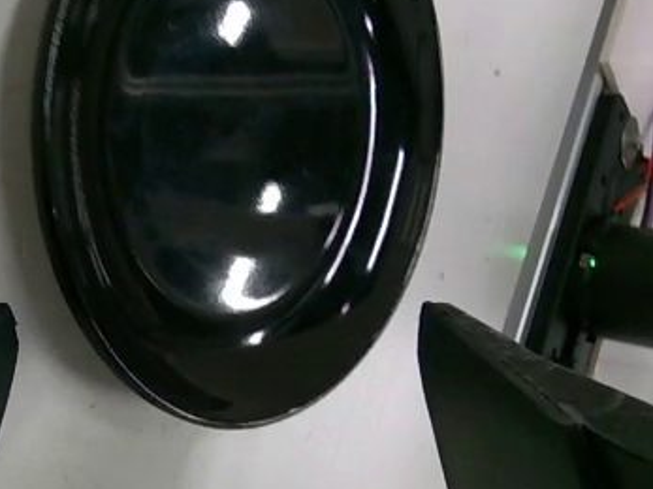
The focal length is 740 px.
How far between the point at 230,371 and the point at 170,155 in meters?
0.055

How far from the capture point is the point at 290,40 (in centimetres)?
18.6

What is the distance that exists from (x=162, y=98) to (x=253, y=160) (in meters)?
0.032

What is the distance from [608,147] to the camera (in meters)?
0.405

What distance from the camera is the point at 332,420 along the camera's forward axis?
0.805ft

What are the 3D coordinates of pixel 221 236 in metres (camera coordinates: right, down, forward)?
(-0.026, -0.002, 0.177)

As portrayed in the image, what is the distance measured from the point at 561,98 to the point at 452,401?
281mm

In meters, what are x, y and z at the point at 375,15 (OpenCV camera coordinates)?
(0.013, -0.064, 0.209)

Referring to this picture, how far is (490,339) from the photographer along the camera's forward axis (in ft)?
0.396

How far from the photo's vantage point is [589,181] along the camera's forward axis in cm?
39.1

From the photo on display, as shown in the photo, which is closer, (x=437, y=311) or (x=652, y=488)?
(x=652, y=488)

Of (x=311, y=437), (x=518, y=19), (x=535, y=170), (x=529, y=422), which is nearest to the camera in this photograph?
(x=529, y=422)

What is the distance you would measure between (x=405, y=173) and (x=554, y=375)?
0.130 m

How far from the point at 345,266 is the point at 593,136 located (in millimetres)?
233

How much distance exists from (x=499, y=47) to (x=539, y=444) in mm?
243

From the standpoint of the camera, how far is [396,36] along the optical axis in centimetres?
21.5

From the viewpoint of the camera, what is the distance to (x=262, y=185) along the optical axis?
0.186 metres

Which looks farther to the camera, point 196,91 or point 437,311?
point 196,91

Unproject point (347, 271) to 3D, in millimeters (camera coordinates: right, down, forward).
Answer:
(6, 8, 219)

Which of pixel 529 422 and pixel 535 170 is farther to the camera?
pixel 535 170

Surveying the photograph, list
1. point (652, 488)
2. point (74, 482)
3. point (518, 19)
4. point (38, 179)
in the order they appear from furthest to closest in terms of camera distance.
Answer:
1. point (518, 19)
2. point (74, 482)
3. point (38, 179)
4. point (652, 488)

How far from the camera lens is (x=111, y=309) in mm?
143

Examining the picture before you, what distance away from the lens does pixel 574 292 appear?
385 millimetres
